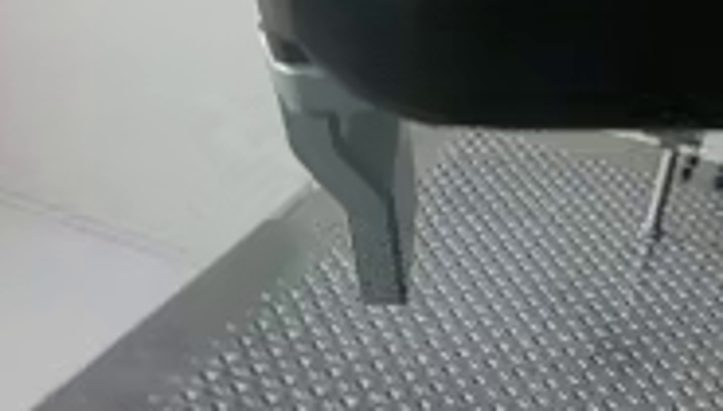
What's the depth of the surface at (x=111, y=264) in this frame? 219 cm
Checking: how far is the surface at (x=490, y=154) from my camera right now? 99 cm
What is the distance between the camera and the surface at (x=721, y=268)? 87 cm
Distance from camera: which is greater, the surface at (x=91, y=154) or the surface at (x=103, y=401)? the surface at (x=91, y=154)
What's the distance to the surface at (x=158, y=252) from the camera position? 222 cm
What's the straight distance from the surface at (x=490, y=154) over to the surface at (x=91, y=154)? 132 cm
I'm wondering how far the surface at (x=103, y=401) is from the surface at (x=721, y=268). 45 cm
